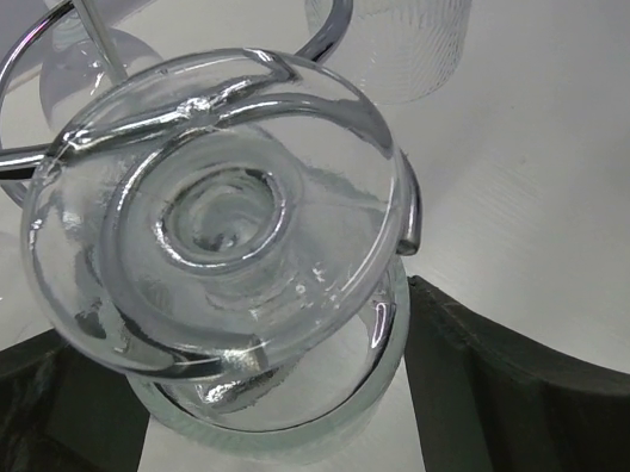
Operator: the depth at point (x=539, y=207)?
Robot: 344 millimeters.
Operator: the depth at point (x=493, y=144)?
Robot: 373 millimeters.
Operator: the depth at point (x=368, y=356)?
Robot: 110 millimeters.
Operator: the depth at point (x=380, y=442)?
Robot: 269 millimeters.
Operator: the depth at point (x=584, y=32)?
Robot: 436 millimeters.
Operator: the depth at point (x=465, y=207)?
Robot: 345 millimeters.
